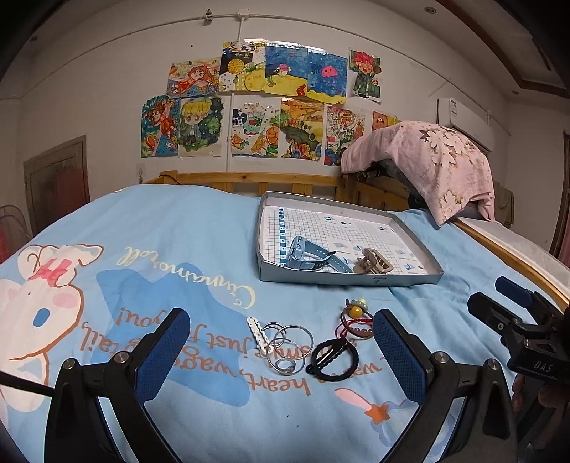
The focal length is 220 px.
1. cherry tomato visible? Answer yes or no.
no
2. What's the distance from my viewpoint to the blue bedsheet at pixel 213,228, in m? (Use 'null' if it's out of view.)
0.36 metres or so.
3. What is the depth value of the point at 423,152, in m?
It's about 0.59 metres away.
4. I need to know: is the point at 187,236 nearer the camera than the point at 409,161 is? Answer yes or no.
yes
